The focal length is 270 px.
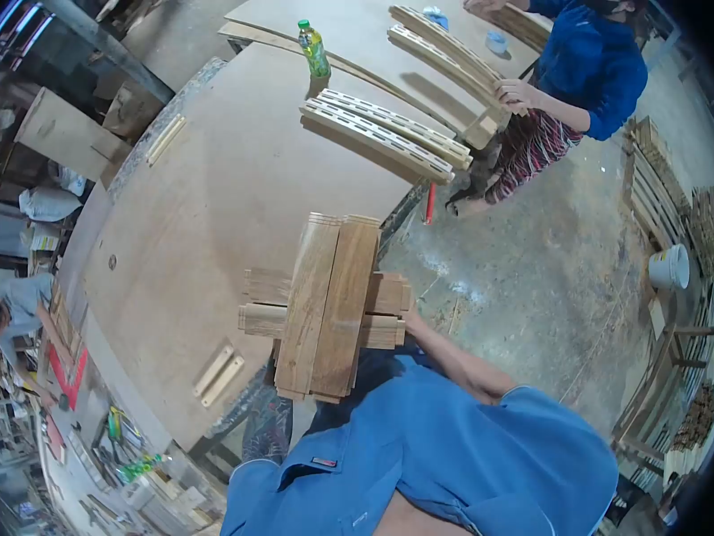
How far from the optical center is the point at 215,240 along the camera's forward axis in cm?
66.0

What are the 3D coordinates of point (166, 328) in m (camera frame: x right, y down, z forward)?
(-0.551, 0.176, 0.641)

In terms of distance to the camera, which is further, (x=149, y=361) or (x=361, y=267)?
(x=149, y=361)

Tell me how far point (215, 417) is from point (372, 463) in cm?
61.2

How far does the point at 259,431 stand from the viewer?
0.36 metres

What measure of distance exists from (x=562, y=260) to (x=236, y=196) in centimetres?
183.9

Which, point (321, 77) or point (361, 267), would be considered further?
point (321, 77)

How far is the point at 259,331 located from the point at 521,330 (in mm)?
1553

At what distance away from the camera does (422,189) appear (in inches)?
26.84

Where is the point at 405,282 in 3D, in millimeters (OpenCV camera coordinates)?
(70, 21, 386)

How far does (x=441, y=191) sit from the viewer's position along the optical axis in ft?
4.82

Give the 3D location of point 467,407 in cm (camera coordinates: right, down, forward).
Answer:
(14.2, 17.4, 29.2)

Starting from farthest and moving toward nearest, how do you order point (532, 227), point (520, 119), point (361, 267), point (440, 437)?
point (532, 227), point (520, 119), point (361, 267), point (440, 437)

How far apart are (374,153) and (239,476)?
28.09 inches

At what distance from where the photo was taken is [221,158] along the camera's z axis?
70.0cm

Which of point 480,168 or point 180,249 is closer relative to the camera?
point 180,249

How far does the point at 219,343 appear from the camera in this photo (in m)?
0.62

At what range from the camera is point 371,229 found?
1.108 feet

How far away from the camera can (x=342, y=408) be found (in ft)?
1.30

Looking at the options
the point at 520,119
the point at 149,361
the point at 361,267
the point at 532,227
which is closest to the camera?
the point at 361,267

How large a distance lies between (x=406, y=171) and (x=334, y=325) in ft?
1.51

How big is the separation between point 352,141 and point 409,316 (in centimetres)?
44.5

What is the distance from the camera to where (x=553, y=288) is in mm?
1399
